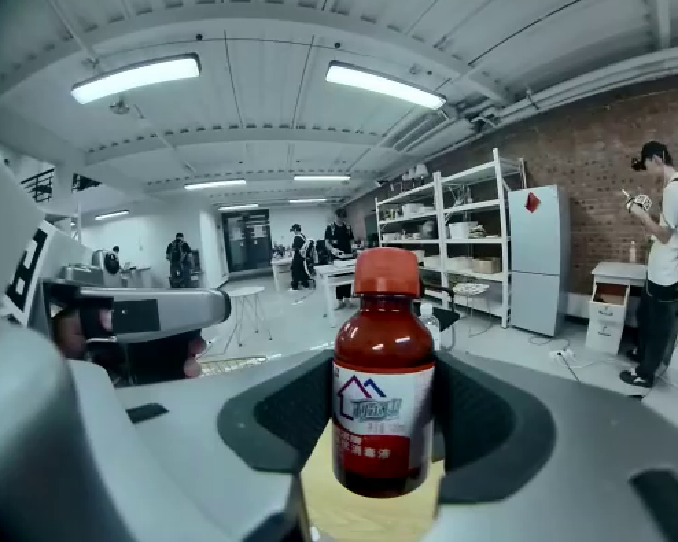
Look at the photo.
[INFO] the bottle at (384,380) camera range: 8 centimetres.
[INFO] the surface at (207,151) z-depth: 313 centimetres.
[INFO] further back: the surface at (433,158) or the surface at (319,196): The surface at (319,196).
[INFO] farthest of the surface at (441,102) and the surface at (306,217): The surface at (306,217).
[INFO] viewer distance to the surface at (331,206): 617 centimetres.
[INFO] real distance the surface at (433,158) to the bottle at (384,380): 414 centimetres.
[INFO] depth reading for the surface at (243,213): 616 centimetres.
[INFO] the surface at (331,206) / the surface at (319,196) distance: 52 centimetres.
